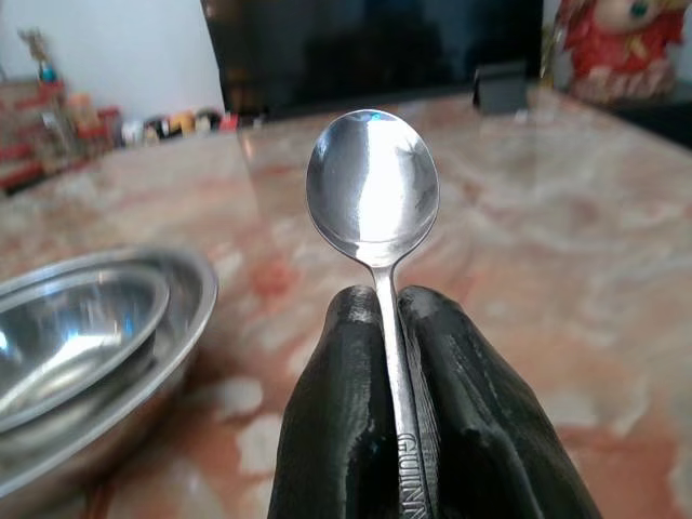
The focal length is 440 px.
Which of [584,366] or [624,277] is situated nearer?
[584,366]

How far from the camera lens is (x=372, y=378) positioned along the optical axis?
0.065m

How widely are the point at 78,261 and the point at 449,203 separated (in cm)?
27.7

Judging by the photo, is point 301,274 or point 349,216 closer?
point 349,216

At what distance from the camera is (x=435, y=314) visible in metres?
0.080

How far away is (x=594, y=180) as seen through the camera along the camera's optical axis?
1.261 feet

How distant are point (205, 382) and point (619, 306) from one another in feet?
0.708

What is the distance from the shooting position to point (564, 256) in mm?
277

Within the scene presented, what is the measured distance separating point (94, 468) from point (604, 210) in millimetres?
352

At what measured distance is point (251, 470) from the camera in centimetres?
17.2

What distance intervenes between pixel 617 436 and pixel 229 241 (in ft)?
0.990

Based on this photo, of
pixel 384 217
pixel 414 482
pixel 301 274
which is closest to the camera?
pixel 414 482

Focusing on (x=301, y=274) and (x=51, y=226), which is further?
(x=51, y=226)

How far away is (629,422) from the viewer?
16.8 cm

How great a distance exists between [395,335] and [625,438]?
13.2 centimetres

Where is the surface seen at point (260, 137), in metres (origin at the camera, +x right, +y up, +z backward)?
(-0.150, 0.210, -0.768)

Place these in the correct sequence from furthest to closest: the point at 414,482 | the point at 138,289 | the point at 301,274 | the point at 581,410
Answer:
the point at 301,274
the point at 138,289
the point at 581,410
the point at 414,482

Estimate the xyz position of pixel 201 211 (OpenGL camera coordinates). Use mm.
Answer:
(-151, 48, -459)

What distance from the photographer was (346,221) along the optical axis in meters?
0.124

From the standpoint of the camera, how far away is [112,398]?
163 mm

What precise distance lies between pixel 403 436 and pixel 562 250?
255 mm

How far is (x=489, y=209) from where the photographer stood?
0.357 meters

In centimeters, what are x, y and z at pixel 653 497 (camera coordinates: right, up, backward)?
(10.1, -7.8, -14.3)
